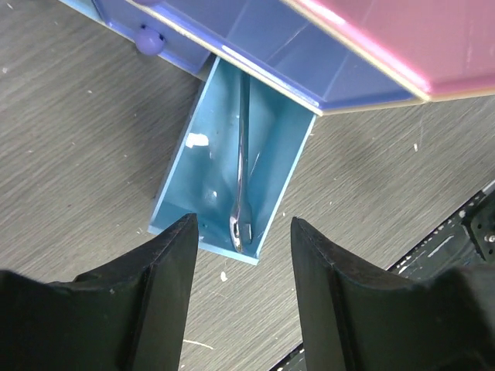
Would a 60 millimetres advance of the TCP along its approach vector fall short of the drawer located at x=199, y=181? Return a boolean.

True

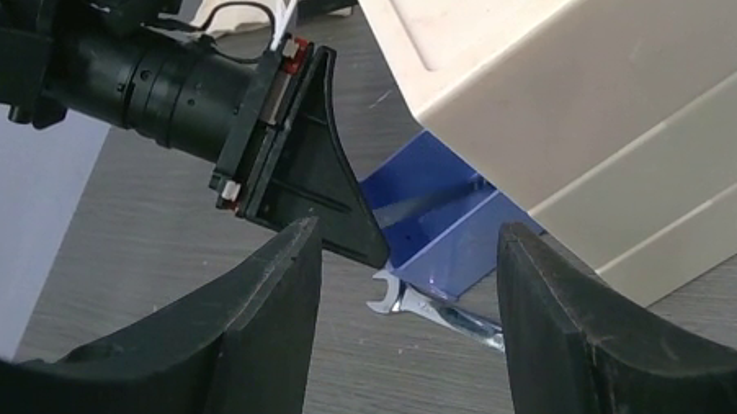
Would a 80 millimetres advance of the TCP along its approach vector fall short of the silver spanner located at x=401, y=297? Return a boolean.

True

